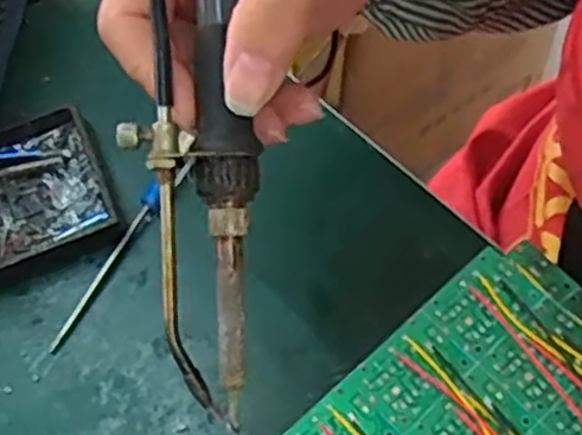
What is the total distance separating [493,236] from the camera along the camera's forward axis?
442 mm

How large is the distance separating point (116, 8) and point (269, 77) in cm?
5.3

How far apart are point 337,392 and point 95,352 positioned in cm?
12.1

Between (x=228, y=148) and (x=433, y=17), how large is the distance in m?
0.137

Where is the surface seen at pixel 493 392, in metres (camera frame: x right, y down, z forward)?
(0.065, 0.056, 0.269)

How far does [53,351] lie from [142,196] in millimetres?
79

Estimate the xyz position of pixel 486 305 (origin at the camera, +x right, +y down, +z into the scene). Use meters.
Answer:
(0.066, 0.030, 0.283)

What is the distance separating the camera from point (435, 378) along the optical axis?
0.895 ft

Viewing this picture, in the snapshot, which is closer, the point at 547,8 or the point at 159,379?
the point at 159,379

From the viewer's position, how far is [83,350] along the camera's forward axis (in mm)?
344

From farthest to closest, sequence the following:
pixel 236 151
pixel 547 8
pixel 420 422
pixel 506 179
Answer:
pixel 506 179
pixel 547 8
pixel 420 422
pixel 236 151

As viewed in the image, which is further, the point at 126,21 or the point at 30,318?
the point at 30,318

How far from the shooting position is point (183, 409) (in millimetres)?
330

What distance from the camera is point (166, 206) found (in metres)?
0.234

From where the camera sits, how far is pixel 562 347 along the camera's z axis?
0.274 meters

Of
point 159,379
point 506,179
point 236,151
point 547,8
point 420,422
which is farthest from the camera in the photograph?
point 506,179

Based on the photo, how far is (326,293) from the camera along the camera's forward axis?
13.84 inches

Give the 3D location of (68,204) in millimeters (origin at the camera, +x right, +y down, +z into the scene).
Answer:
(-104, -6, 372)

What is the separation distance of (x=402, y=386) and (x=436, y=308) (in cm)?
3.0

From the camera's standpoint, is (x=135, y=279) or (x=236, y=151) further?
(x=135, y=279)

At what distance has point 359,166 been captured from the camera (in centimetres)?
37.0

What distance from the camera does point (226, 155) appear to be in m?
0.233

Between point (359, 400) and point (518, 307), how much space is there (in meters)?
0.063
